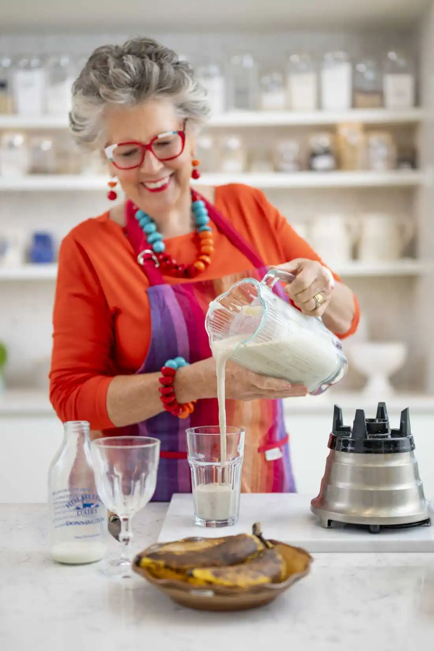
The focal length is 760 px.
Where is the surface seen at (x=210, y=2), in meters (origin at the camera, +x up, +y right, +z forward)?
(1.22, -0.02, 2.86)

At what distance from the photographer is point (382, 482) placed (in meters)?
1.09

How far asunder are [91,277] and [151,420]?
32 cm

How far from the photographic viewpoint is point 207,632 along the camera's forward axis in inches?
31.9

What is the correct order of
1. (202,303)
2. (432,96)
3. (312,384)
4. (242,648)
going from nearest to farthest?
1. (242,648)
2. (312,384)
3. (202,303)
4. (432,96)

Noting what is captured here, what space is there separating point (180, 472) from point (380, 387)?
5.28ft

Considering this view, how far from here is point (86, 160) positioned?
3051 mm

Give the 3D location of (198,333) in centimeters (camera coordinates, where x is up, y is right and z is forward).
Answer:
(-2, -4, 156)

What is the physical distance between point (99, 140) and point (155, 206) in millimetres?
186

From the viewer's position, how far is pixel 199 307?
1.56 m

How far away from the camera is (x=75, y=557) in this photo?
3.34 ft

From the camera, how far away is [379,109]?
3.02 metres

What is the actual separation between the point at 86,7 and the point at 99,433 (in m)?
1.97

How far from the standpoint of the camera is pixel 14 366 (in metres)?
3.23

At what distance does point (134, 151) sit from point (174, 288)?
288mm

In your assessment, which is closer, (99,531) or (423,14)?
(99,531)

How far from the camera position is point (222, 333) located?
4.14 ft

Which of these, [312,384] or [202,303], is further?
[202,303]

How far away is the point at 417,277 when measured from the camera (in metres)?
3.16

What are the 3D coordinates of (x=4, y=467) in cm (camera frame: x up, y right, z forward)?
(-51, -76, 272)

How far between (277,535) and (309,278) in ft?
1.39

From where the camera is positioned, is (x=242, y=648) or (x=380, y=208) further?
(x=380, y=208)

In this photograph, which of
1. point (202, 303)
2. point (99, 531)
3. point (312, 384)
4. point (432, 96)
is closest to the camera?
point (99, 531)
